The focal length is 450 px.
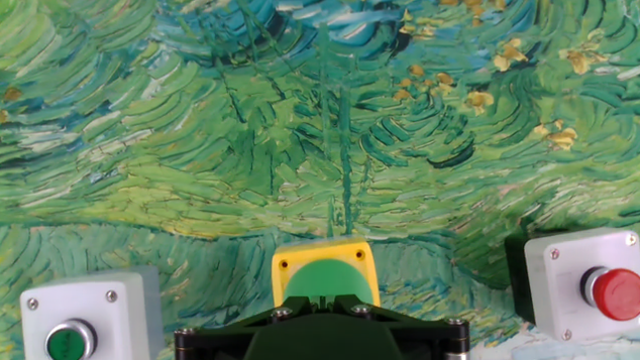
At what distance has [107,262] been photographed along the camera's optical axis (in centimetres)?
38.1

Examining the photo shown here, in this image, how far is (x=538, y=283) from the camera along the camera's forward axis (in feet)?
1.103

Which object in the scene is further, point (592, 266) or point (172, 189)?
point (172, 189)

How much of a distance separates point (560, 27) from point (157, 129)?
35.5cm

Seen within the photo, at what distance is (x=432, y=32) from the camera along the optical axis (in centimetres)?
39.2

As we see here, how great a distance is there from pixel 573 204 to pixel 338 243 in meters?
0.215

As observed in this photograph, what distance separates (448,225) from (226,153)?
0.199 metres

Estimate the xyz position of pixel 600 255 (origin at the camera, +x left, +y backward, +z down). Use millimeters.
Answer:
(-200, -323, 54)

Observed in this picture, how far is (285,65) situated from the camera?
38.8 cm

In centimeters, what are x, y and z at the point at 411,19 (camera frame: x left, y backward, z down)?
(-7.8, -39.2, -13.7)

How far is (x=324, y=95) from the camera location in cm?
38.9

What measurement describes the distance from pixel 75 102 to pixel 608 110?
0.453 m

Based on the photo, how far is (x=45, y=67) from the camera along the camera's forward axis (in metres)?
0.382

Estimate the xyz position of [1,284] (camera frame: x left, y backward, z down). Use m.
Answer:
(0.260, -0.373, 0.086)

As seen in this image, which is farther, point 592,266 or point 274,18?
point 274,18

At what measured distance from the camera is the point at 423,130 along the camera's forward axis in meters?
0.390

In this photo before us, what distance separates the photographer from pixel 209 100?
1.265ft

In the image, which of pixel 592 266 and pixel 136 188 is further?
pixel 136 188

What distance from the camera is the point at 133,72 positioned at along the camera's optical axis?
38.5cm

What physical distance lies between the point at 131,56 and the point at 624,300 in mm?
410

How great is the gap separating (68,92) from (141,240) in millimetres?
137
